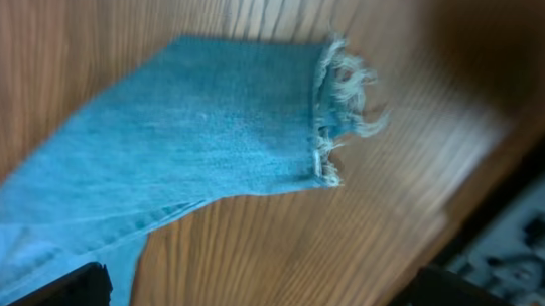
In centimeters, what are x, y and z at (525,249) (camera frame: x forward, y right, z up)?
(21.8, 16.7, -6.4)

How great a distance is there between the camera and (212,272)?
1.031 ft

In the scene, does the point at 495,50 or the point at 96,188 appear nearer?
the point at 495,50

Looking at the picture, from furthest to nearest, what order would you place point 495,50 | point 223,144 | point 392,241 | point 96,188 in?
point 96,188
point 392,241
point 223,144
point 495,50

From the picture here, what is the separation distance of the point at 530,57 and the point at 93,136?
305 mm

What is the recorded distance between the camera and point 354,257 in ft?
0.88

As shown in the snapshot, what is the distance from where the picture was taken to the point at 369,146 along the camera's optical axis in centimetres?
22.5

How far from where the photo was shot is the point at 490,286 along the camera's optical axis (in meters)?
0.23

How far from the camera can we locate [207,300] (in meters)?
0.34

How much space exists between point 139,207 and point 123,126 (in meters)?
0.08

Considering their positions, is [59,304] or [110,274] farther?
[110,274]

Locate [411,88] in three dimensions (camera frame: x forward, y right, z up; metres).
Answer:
(0.203, 0.085, 0.039)

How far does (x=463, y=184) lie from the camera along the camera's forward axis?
22.2cm

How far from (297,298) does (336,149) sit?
16.0 centimetres

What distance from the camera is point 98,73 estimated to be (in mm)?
245

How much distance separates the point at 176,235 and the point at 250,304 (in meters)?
0.10

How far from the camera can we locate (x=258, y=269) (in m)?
0.30

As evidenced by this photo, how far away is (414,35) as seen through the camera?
7.47 inches

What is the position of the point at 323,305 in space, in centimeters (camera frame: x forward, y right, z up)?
(30.2, 4.8, -14.2)

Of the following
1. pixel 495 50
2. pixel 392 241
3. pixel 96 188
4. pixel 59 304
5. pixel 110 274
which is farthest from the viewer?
pixel 110 274

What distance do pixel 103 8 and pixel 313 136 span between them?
0.17 m

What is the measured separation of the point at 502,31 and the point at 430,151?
77 millimetres
